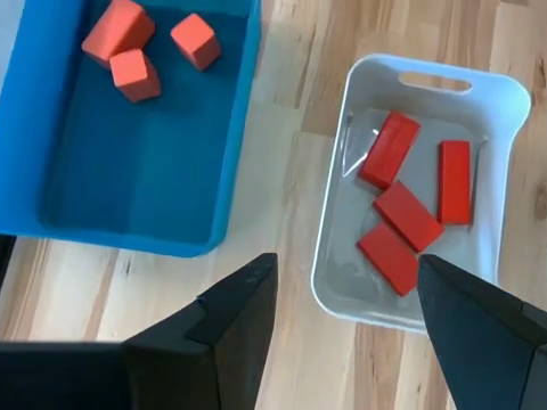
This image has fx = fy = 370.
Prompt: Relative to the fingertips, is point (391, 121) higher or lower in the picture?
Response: higher

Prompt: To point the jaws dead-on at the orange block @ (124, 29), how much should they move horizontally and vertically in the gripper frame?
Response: 0.187 meters to the left / 0.095 meters up

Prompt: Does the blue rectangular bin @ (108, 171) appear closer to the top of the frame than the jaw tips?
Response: yes

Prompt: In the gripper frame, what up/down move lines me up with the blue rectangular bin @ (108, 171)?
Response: 0.029 meters down

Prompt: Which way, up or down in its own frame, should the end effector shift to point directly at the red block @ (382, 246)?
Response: down

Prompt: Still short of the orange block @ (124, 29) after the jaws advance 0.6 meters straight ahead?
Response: no

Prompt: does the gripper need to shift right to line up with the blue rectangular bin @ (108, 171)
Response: no

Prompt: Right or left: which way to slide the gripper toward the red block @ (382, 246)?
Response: right

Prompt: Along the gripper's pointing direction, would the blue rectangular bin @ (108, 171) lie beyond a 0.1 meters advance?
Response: yes

